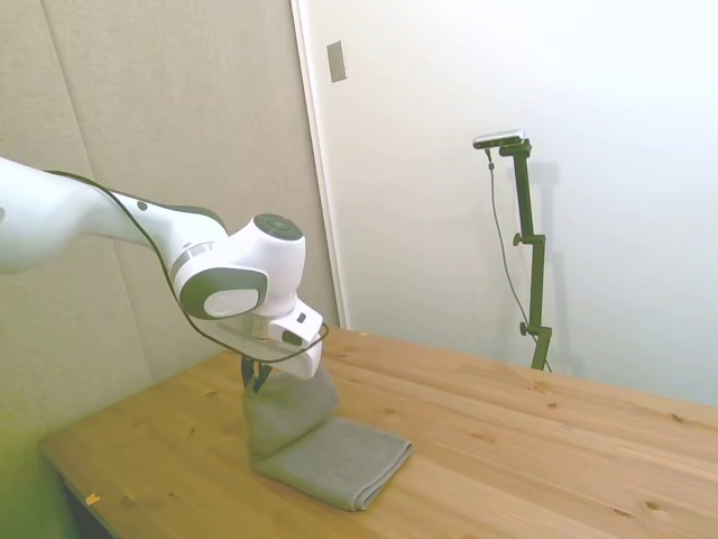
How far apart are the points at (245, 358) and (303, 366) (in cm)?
10.8
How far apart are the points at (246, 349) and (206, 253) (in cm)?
21.8
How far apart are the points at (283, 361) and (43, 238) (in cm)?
38.6
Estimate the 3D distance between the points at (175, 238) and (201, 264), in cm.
7.8
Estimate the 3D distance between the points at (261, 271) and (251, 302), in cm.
4.4
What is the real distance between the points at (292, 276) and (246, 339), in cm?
16.3
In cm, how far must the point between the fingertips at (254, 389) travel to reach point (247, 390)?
1.5
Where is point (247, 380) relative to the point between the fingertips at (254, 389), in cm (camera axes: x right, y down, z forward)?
-0.6, -2.3, -2.6
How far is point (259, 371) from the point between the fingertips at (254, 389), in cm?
6.5
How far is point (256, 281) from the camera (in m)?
0.570
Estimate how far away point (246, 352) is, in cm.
71.7
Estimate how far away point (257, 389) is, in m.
0.768
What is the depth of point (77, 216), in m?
0.449
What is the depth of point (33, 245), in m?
0.404
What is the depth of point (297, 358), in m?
0.697
